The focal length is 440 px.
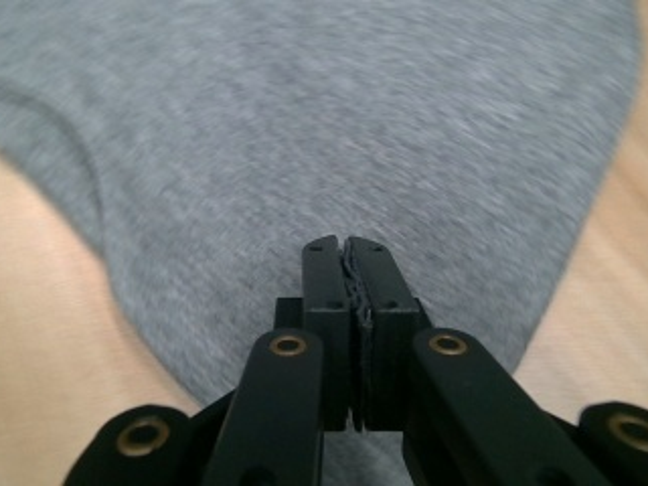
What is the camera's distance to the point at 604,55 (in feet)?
0.44

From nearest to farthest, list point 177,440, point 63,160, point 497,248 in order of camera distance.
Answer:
point 177,440, point 497,248, point 63,160

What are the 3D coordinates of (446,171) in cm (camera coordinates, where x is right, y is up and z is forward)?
(3.2, 1.9, 11.6)

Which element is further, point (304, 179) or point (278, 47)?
point (278, 47)

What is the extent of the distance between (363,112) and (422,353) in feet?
0.27

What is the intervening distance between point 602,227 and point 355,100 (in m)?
0.08

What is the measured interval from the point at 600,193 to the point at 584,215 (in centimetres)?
1.1

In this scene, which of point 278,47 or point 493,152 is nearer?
point 493,152

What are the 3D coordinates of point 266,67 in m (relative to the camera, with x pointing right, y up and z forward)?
(-0.019, 0.057, 0.143)

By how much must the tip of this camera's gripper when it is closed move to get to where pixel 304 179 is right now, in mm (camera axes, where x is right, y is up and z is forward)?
(-9, 24, 9)

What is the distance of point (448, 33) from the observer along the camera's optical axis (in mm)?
142

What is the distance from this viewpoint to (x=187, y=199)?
0.12 meters

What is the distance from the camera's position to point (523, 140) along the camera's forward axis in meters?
0.12

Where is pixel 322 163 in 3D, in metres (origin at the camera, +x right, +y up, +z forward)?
(0.000, 0.022, 0.123)

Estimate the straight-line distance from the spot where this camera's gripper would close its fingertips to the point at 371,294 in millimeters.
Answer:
35

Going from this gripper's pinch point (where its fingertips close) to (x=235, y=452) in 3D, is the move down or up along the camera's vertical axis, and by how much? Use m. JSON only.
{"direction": "down", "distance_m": 0.018}

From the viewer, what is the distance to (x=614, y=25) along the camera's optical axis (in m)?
0.14

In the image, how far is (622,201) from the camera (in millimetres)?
128

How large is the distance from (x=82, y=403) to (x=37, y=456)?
0.02m

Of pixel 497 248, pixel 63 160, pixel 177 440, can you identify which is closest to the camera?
pixel 177 440

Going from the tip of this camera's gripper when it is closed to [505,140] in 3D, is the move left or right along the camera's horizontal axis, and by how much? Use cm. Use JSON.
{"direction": "right", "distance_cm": 4.5}

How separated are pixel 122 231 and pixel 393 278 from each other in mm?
75

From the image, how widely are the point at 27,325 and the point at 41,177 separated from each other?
0.04 m

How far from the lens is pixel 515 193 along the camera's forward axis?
0.11 m

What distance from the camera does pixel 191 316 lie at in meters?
0.10

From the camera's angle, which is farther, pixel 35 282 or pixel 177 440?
pixel 35 282

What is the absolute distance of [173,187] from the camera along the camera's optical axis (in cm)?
12.5
